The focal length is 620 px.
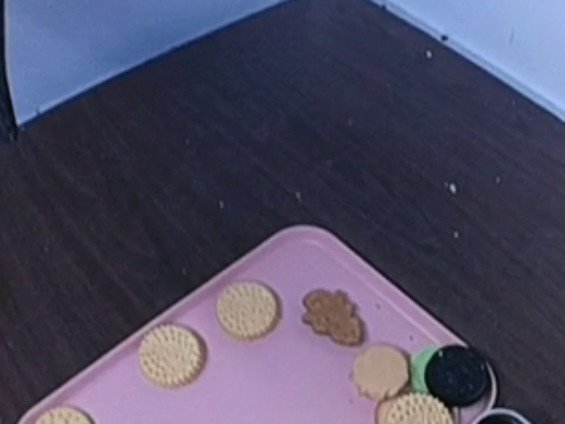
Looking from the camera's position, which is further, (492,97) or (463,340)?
(492,97)

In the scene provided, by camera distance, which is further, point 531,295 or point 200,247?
point 200,247

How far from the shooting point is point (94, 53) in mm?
702

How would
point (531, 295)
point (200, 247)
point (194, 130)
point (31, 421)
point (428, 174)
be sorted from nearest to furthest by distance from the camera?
point (31, 421) → point (531, 295) → point (200, 247) → point (428, 174) → point (194, 130)

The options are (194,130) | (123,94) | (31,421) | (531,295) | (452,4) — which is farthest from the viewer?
(452,4)

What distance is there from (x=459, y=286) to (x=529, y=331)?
0.224 feet

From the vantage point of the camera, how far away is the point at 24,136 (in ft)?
2.04

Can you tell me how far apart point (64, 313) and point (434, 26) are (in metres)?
0.56

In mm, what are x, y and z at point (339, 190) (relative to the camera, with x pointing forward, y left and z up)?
(558, -51, 19)

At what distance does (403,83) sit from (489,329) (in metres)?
0.31

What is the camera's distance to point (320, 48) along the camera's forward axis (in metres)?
0.71

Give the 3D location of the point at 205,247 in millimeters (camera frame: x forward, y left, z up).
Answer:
(520, 65, -30)

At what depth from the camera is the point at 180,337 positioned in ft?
1.48

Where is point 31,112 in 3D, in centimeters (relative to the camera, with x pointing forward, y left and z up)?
(69.1, 29.8, 11.6)

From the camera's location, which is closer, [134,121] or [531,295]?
[531,295]

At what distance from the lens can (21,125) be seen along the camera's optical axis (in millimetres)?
634

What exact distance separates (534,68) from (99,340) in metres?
0.54

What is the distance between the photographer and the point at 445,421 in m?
0.39

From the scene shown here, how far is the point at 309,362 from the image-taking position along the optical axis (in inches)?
17.45

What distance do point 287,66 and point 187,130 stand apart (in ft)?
0.47

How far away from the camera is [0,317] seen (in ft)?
1.57

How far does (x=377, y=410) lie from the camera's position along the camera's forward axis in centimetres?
41.5

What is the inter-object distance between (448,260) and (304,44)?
33.4 centimetres
